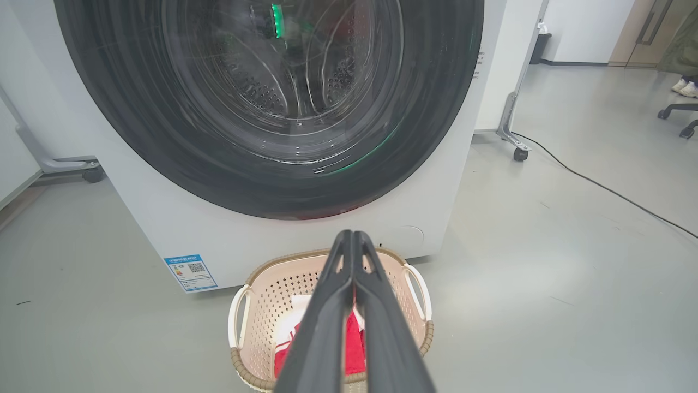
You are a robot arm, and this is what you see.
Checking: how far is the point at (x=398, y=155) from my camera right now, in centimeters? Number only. 39.3
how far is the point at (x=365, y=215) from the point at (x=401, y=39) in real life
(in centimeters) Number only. 29.5
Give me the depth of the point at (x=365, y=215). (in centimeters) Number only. 51.8
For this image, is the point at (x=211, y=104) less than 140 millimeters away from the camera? No.
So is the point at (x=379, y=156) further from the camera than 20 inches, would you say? No.
